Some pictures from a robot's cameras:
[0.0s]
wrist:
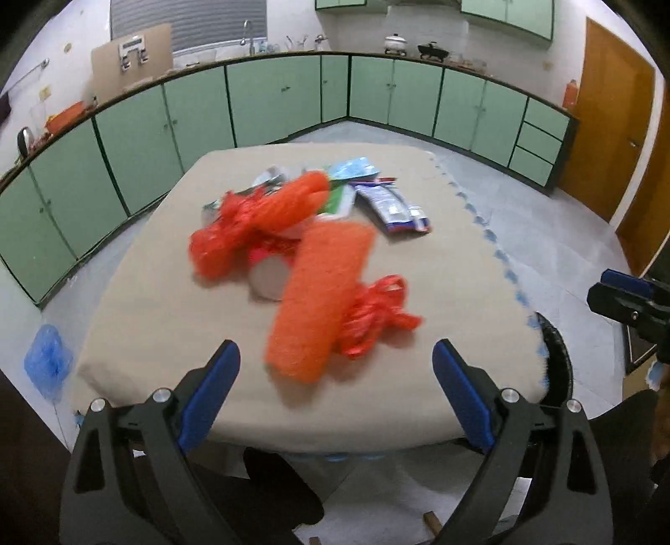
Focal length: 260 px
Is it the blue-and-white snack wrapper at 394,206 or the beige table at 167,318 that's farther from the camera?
The blue-and-white snack wrapper
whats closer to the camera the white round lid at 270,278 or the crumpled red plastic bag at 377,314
The crumpled red plastic bag
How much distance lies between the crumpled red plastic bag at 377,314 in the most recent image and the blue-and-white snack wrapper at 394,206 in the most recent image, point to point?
Roughly 189 mm
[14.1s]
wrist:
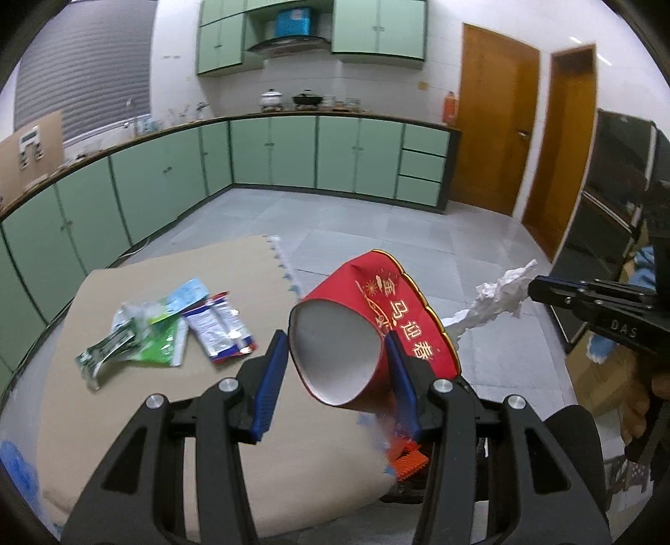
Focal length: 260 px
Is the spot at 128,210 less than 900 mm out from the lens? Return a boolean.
False
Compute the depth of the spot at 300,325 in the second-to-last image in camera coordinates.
Roughly 185 mm
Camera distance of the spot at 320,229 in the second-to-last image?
Roughly 217 mm
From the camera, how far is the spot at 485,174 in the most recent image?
Roughly 2268 mm
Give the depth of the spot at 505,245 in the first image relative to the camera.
Roughly 1128 mm
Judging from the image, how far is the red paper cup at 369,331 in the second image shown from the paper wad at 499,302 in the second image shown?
Roughly 120 mm
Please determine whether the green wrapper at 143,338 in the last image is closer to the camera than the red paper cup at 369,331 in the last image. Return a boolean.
False
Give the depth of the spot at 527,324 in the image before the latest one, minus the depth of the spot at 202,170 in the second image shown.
-1731 mm
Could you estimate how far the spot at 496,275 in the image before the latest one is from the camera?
Roughly 285 mm
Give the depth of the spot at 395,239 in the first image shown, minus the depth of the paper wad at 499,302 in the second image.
160 mm
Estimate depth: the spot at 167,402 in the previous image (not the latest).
Roughly 60 mm
